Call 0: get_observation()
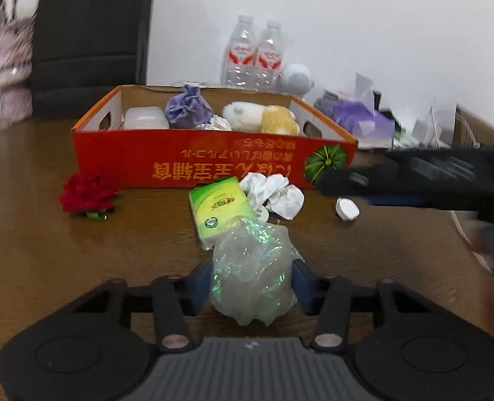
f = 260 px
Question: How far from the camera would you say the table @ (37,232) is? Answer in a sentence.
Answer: The estimated depth of the table @ (37,232) from the camera is 0.187 meters.

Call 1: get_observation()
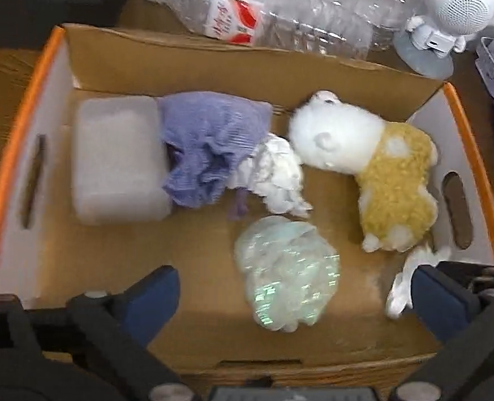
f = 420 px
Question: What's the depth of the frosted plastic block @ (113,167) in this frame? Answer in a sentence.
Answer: The picture puts the frosted plastic block @ (113,167) at a depth of 0.262 meters.

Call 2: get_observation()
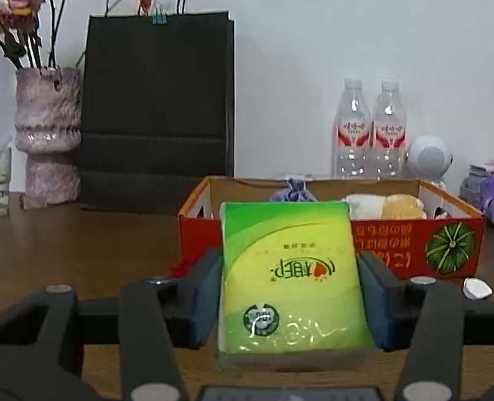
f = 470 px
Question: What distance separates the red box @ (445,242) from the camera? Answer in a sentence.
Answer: Measured from the camera, the red box @ (445,242) is 0.458 meters away.

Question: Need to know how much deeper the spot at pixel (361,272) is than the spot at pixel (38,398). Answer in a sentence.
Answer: The additional distance from the camera to the spot at pixel (361,272), beyond the spot at pixel (38,398), is 0.079 meters.

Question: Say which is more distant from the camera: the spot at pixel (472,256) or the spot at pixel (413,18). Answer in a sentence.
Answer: Measured from the camera, the farther of the spot at pixel (472,256) and the spot at pixel (413,18) is the spot at pixel (413,18).

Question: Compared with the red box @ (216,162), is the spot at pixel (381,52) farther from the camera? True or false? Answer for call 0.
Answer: true

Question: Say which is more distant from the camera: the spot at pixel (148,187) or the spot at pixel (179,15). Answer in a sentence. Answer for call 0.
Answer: Between the spot at pixel (148,187) and the spot at pixel (179,15), the one lying at greater depth is the spot at pixel (179,15).

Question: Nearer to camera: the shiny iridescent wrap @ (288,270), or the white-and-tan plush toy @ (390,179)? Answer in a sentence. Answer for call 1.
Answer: Checking the shiny iridescent wrap @ (288,270) against the white-and-tan plush toy @ (390,179), the one with less depth is the shiny iridescent wrap.

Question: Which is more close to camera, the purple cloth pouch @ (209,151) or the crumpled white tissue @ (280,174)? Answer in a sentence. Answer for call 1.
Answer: Measured from the camera, the closer of the purple cloth pouch @ (209,151) and the crumpled white tissue @ (280,174) is the purple cloth pouch.

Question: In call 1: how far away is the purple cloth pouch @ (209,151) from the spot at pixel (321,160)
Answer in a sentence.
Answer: The spot at pixel (321,160) and the purple cloth pouch @ (209,151) are 0.103 meters apart.

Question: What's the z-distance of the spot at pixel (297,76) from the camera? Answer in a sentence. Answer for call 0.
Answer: The estimated depth of the spot at pixel (297,76) from the camera is 0.534 meters.

